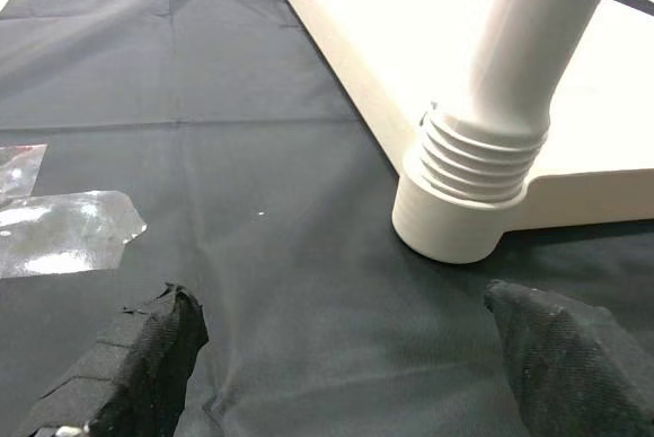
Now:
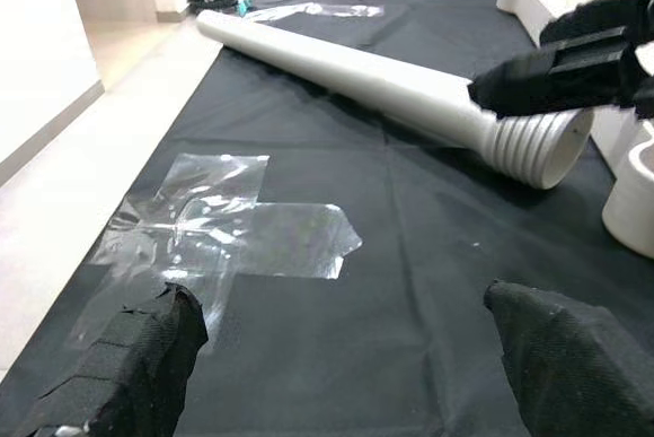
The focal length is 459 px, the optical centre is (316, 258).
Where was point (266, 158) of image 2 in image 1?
[43, 147]
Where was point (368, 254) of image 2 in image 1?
[152, 238]
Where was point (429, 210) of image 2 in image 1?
[217, 187]
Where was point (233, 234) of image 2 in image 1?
[1, 235]
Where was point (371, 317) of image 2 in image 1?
hidden
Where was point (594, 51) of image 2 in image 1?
moved
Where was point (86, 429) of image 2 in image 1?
on the gripper
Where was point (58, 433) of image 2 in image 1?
on the gripper
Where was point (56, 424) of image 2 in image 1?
on the gripper
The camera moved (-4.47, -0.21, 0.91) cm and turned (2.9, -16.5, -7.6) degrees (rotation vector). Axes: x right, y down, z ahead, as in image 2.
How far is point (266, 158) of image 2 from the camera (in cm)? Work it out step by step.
Match in image 1: (43, 147)
Lens distortion: small
Without the rotation = (43, 147) rotated by (-2.9, 16.5, 7.6) degrees = (214, 159)
Disparity in x = 214 - 266 = -52 px
Pixels from centre = 214 - 316 = -102 px
Depth = (focal length · move right - pixels from centre · move ahead) / disparity = (459 · (-4.47) - (-102) · 0.91) / (-52) = (-2051.73 - (-92.82)) / (-52) = -1958.91 / (-52) = 37.7 cm
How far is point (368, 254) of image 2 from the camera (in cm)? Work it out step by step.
Match in image 1: (152, 238)
Lens distortion: small
Without the rotation = (152, 238) rotated by (-2.9, 16.5, 7.6) degrees = (293, 250)
Disparity in x = 293 - 368 = -75 px
Pixels from centre = 293 - 316 = -23 px
Depth = (focal length · move right - pixels from centre · move ahead) / disparity = (459 · (-4.47) - (-23) · 0.91) / (-75) = (-2051.73 - (-20.93)) / (-75) = -2030.8 / (-75) = 27.1 cm
